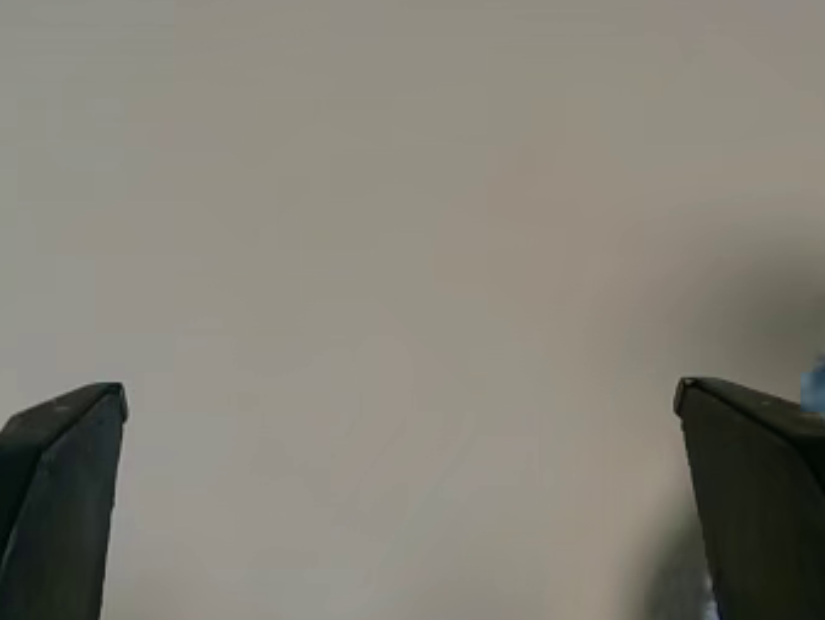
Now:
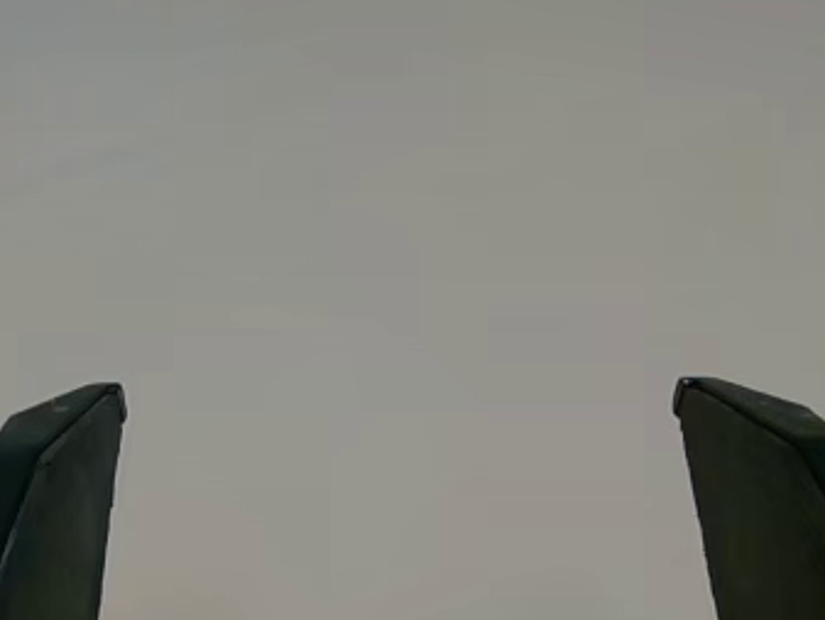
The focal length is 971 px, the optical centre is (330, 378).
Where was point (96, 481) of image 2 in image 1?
on the gripper
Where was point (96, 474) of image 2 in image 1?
on the gripper
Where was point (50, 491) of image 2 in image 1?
on the gripper
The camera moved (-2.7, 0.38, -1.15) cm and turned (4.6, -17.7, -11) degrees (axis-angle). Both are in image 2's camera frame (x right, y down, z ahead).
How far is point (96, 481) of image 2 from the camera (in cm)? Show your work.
Same point in image 1: it moves with the camera, so can't triangulate
Depth ≈ 11.1 cm
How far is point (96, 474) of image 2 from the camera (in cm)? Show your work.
Same point in image 1: it moves with the camera, so can't triangulate
Depth ≈ 11.1 cm
